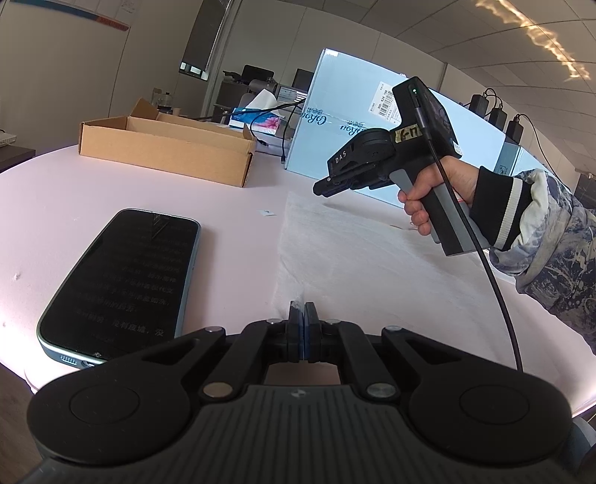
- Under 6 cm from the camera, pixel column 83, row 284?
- No.
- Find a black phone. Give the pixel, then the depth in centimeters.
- column 119, row 282, 13.1 cm
